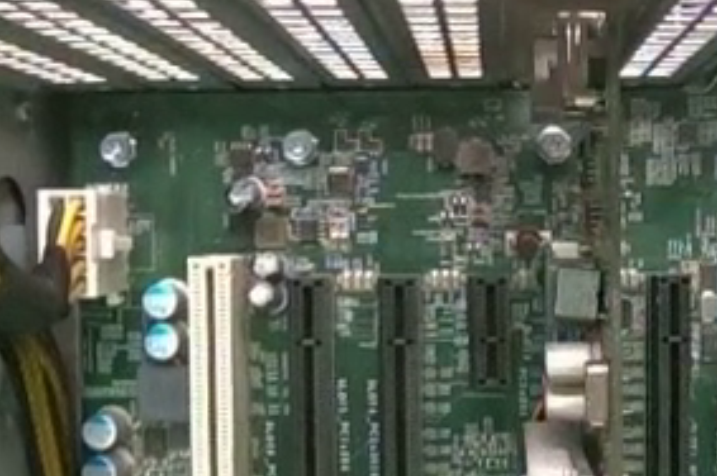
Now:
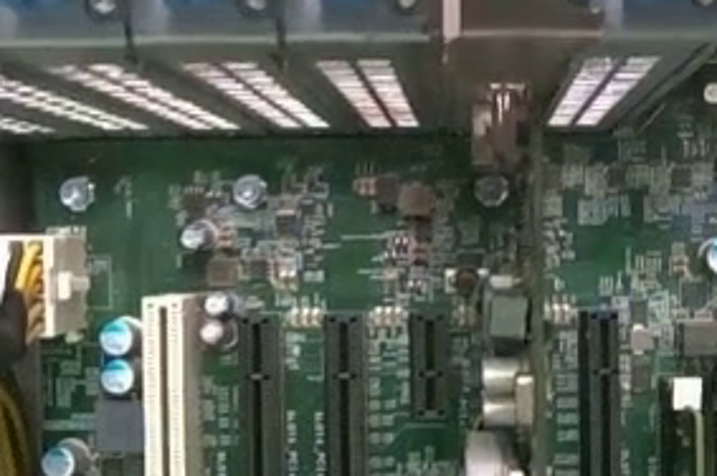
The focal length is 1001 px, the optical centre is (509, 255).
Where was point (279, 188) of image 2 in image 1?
[331, 145]
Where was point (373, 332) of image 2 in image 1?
[429, 297]
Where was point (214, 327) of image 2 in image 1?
[263, 290]
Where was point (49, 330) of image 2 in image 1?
[91, 290]
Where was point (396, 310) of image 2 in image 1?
[453, 273]
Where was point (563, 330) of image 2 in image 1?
[630, 295]
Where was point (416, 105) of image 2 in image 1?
[485, 49]
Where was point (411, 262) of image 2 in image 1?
[470, 223]
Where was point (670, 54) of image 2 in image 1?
out of view
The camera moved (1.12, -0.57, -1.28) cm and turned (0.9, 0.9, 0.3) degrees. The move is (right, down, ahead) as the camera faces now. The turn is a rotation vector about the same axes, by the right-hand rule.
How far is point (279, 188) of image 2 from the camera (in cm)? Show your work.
Match in image 1: (331, 145)
Lens distortion: small
With the camera's turn undone = (331, 145) rotated by (-0.9, -0.9, -0.3) degrees = (314, 162)
Disparity in x = 314 - 279 = 35 px
Pixels from centre = 314 - 509 = -195 px
Depth = (focal length · move right - pixels from centre · move ahead) / disparity = (1001 · 1.12 - (-195) · (-1.28)) / 35 = (1121.12 - 249.6) / 35 = 871.52 / 35 = 24.9 cm
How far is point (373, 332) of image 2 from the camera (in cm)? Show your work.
Match in image 1: (429, 297)
Lens distortion: small
With the camera's turn undone = (429, 297) rotated by (-0.9, -0.9, -0.3) degrees = (413, 313)
Disparity in x = 413 - 373 = 40 px
Pixels from centre = 413 - 509 = -96 px
Depth = (focal length · move right - pixels from centre · move ahead) / disparity = (1001 · 1.12 - (-96) · (-1.28)) / 40 = (1121.12 - 122.88) / 40 = 998.24 / 40 = 25.0 cm
